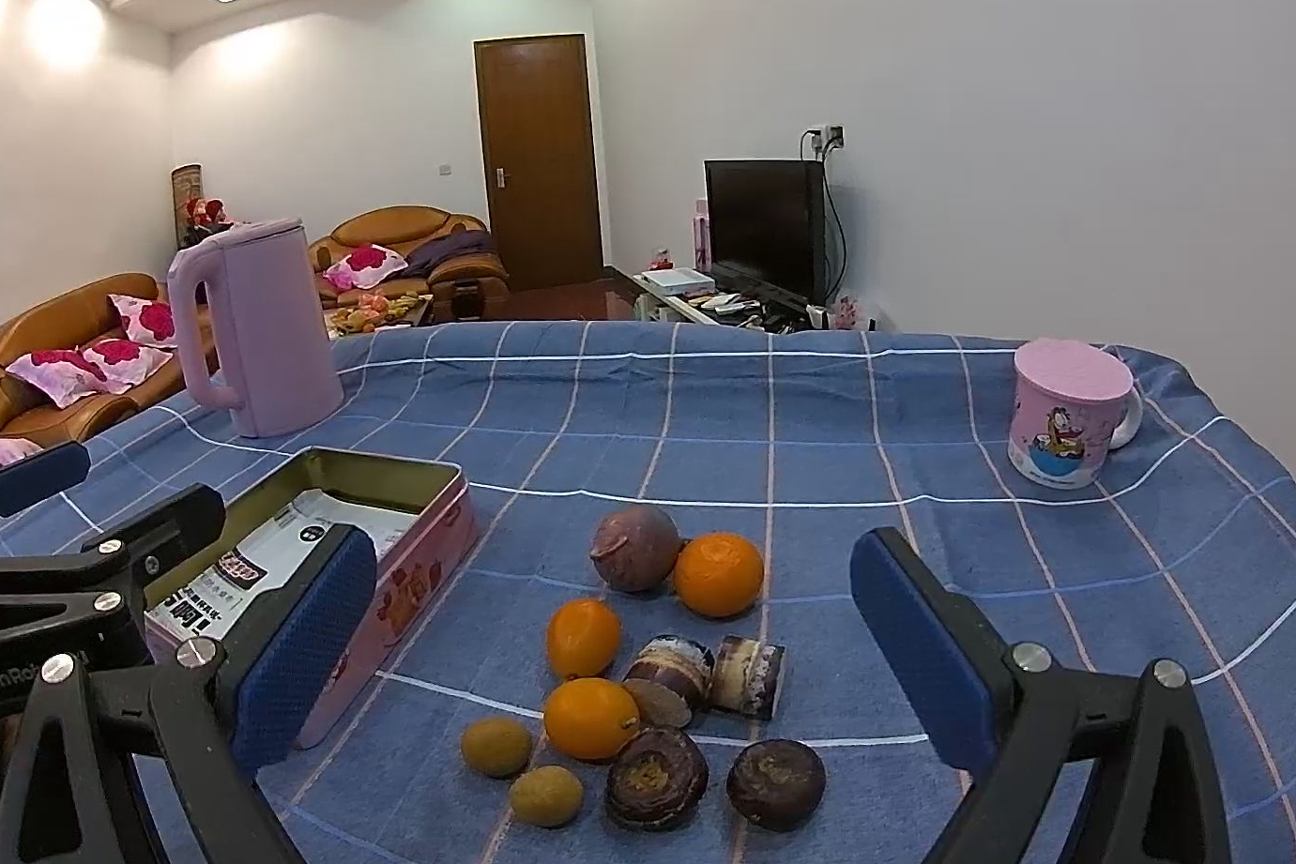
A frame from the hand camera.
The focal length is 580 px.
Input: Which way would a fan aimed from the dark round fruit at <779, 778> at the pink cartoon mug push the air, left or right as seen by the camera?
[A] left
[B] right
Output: B
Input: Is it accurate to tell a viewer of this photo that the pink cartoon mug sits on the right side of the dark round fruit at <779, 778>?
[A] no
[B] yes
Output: B
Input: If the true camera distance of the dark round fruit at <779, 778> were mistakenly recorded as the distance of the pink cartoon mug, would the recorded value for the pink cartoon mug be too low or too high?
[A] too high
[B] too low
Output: B
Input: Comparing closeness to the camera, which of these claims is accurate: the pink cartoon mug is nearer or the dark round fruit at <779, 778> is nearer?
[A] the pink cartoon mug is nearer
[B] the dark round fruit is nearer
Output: B
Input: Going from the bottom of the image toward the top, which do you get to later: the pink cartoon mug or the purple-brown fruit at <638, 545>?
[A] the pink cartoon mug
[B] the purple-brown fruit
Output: A
